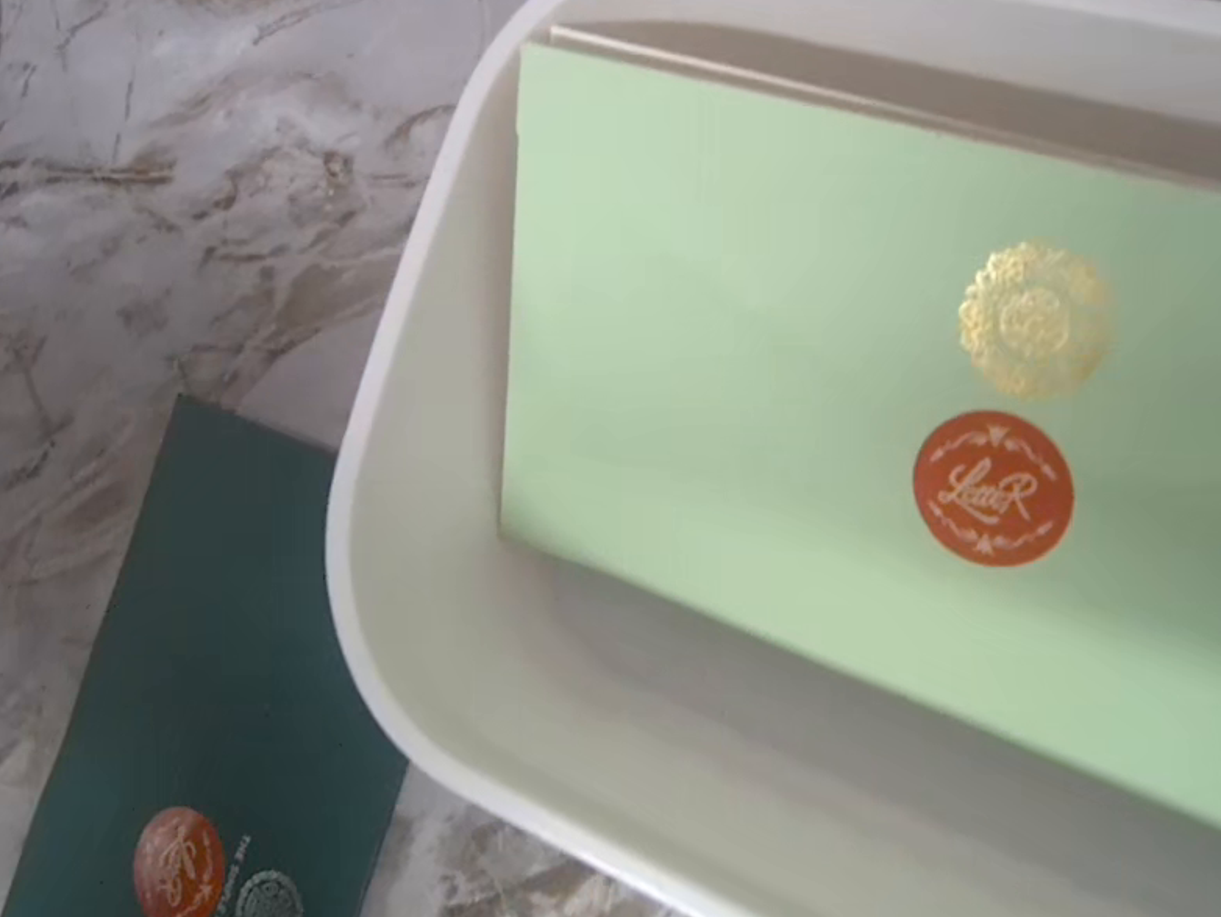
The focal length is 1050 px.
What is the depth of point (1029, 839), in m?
0.224
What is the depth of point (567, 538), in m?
0.251
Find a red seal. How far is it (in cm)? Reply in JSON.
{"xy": [996, 485], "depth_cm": 19.9}
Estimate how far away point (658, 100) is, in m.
0.205
